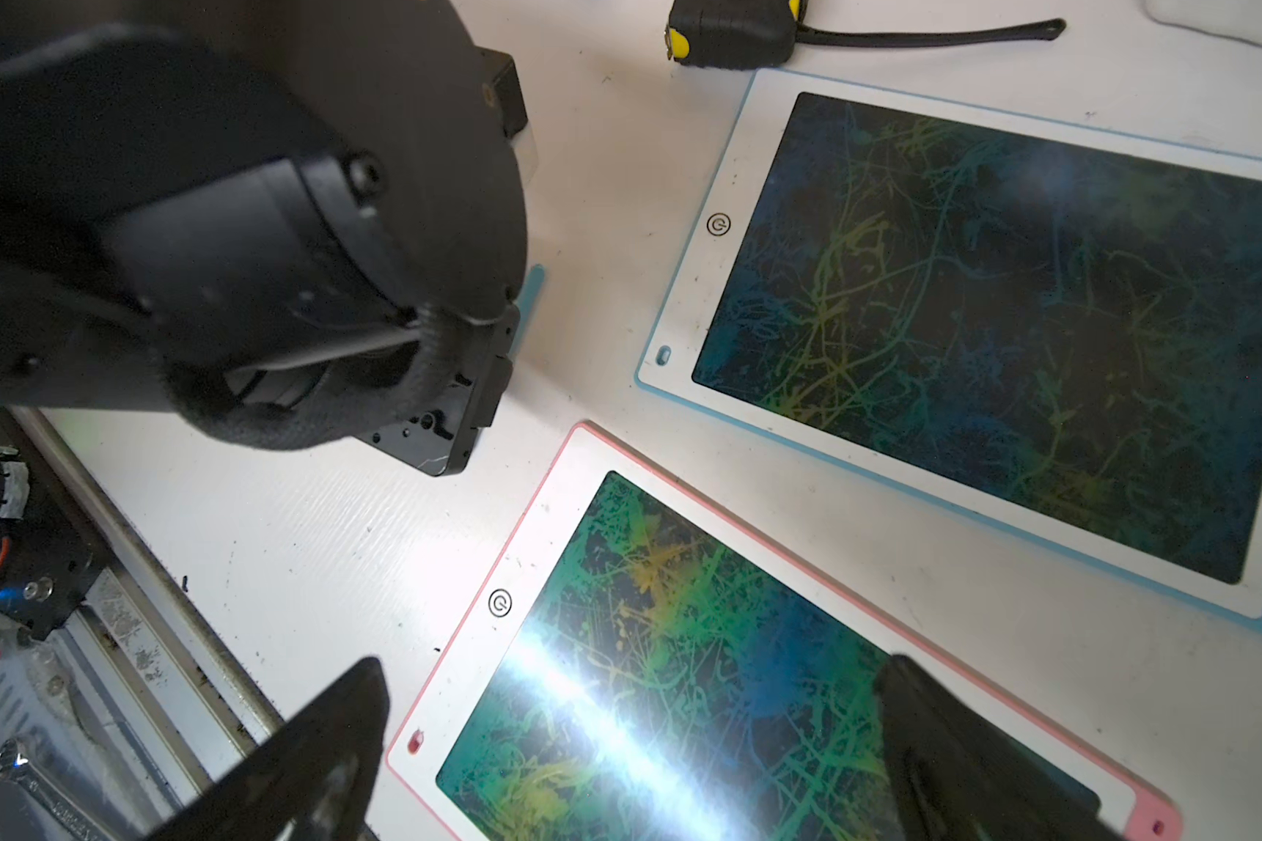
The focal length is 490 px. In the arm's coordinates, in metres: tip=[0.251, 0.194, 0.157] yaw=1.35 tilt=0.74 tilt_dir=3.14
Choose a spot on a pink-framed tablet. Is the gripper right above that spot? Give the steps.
Pink-framed tablet: pixel (672, 661)
Spot straight below the gripper: (679, 608)
Offset right in the image ~ -0.003 m
Offset up in the image ~ -0.022 m
Image right, in the arm's axes = (cos(yaw), sin(yaw)) = (cos(1.35), sin(1.35)) = (0.219, 0.976)
Image up, in the arm's axes = (-sin(yaw), cos(yaw)) = (-0.976, 0.219)
Move = offset right * image right + offset up * image up = -0.003 * (0.219, 0.976) + (-0.022) * (-0.976, 0.219) = (0.021, -0.008) m
New position = tip + move = (0.251, 0.194) + (0.021, -0.008) = (0.272, 0.186) m
Distance to move = sqrt(0.021**2 + (-0.008)**2) = 0.022 m
Lined up (within 0.02 m)? 0.022 >= 0.02, so no
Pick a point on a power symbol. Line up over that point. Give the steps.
Power symbol: pixel (716, 225)
Spot straight below the gripper: (679, 608)
Offset right in the image ~ 0.024 m
Offset up in the image ~ 0.184 m
Image right, in the arm's axes = (cos(yaw), sin(yaw)) = (cos(1.35), sin(1.35)) = (0.219, 0.976)
Image up, in the arm's axes = (-sin(yaw), cos(yaw)) = (-0.976, 0.219)
Move = offset right * image right + offset up * image up = 0.024 * (0.219, 0.976) + 0.184 * (-0.976, 0.219) = (-0.174, 0.064) m
New position = tip + move = (0.251, 0.194) + (-0.174, 0.064) = (0.077, 0.258) m
Distance to move = sqrt((-0.174)**2 + 0.064**2) = 0.185 m
Already lined up (within 0.02 m)? 0.185 >= 0.02, so no
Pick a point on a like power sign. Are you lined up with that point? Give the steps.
Like power sign: pixel (501, 605)
Spot straight below the gripper: (679, 608)
Offset right in the image ~ -0.090 m
Offset up in the image ~ -0.002 m
Image right, in the arm's axes = (cos(yaw), sin(yaw)) = (cos(1.35), sin(1.35)) = (0.219, 0.976)
Image up, in the arm's axes = (-sin(yaw), cos(yaw)) = (-0.976, 0.219)
Move = offset right * image right + offset up * image up = -0.090 * (0.219, 0.976) + (-0.002) * (-0.976, 0.219) = (-0.018, -0.088) m
New position = tip + move = (0.251, 0.194) + (-0.018, -0.088) = (0.233, 0.106) m
Distance to move = sqrt((-0.018)**2 + (-0.088)**2) = 0.090 m
Lined up (within 0.02 m)? 0.090 >= 0.02, so no
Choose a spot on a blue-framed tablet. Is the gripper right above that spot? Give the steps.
Blue-framed tablet: pixel (977, 344)
Spot straight below the gripper: (679, 608)
Offset right in the image ~ 0.141 m
Offset up in the image ~ 0.113 m
Image right, in the arm's axes = (cos(yaw), sin(yaw)) = (cos(1.35), sin(1.35)) = (0.219, 0.976)
Image up, in the arm's axes = (-sin(yaw), cos(yaw)) = (-0.976, 0.219)
Move = offset right * image right + offset up * image up = 0.141 * (0.219, 0.976) + 0.113 * (-0.976, 0.219) = (-0.079, 0.162) m
New position = tip + move = (0.251, 0.194) + (-0.079, 0.162) = (0.172, 0.356) m
Distance to move = sqrt((-0.079)**2 + 0.162**2) = 0.180 m
Lined up (within 0.02 m)? 0.180 >= 0.02, so no
